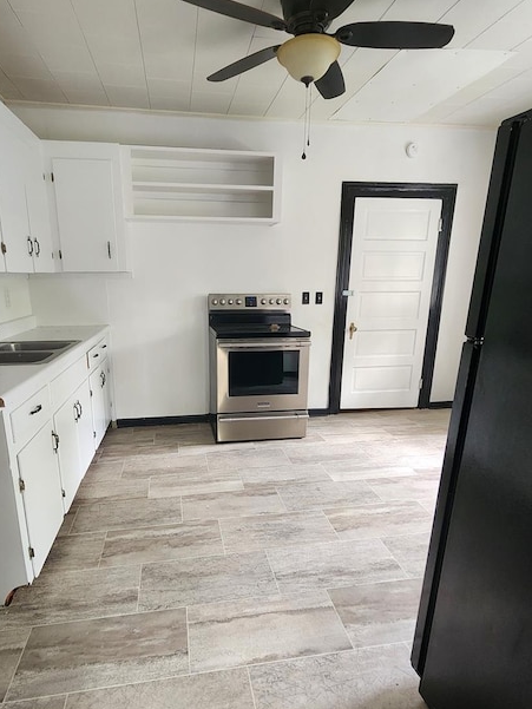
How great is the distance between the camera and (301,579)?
1.76 m

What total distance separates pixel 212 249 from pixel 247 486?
208cm

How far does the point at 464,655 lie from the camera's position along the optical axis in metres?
1.07

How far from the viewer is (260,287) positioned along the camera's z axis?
374 cm

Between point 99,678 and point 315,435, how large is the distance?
8.38 ft

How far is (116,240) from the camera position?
3.17 meters

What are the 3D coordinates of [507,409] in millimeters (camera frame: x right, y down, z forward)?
(560, 137, 966)

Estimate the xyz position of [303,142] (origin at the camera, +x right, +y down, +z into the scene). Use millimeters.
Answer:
(302, -1794, 3685)

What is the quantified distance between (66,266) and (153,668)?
2.80m

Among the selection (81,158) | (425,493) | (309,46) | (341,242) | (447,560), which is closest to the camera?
(447,560)

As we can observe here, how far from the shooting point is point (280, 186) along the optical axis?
11.4 feet

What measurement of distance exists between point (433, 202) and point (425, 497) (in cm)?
280

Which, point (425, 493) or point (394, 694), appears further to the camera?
point (425, 493)

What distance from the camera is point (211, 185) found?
11.2ft

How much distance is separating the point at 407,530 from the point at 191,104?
133 inches

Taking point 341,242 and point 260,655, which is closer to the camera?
point 260,655

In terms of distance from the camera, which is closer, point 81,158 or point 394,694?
point 394,694

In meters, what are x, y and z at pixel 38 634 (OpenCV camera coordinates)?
(-0.89, 1.09, 1.39)

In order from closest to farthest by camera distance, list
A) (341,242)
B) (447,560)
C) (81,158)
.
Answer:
(447,560), (81,158), (341,242)

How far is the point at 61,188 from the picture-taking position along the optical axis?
3.01 meters

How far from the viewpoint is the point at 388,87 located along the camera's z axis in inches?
122

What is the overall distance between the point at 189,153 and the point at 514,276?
3.02 metres

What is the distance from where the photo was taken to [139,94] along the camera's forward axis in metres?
3.10
